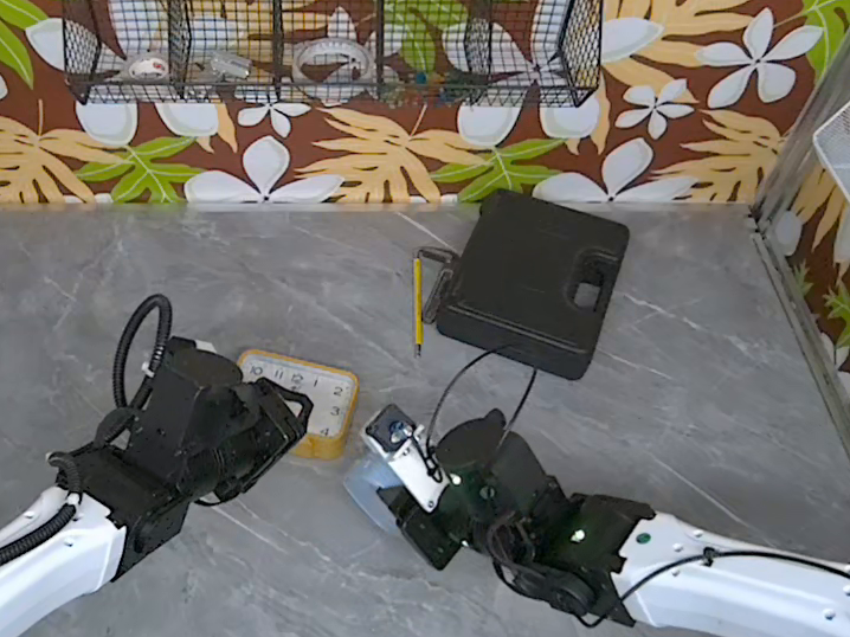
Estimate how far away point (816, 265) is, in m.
1.17
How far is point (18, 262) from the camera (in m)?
1.18
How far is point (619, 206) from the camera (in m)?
1.27
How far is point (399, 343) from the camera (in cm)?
108.7
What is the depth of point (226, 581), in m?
0.90
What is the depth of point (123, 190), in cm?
125.6
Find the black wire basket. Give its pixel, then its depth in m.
(281, 6), 0.982 m
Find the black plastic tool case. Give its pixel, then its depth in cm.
(530, 282), 106.9 cm
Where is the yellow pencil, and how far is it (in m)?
(419, 276), 1.152 m
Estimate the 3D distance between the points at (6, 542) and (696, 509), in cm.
74.4
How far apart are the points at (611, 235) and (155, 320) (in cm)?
60.6
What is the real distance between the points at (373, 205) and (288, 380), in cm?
36.1
